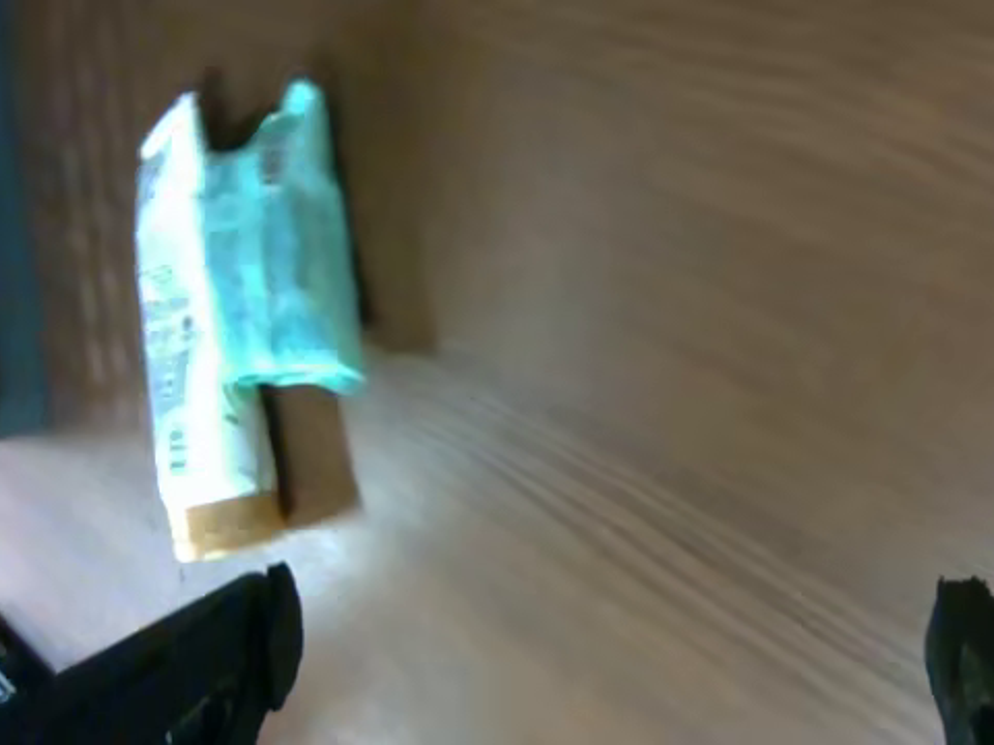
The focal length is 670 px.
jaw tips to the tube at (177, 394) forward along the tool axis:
20.3 centimeters
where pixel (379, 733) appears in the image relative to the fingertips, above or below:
Below
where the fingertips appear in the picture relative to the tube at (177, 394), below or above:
Below
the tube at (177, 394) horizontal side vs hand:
Left
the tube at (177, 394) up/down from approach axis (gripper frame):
Down by 6.7 centimeters
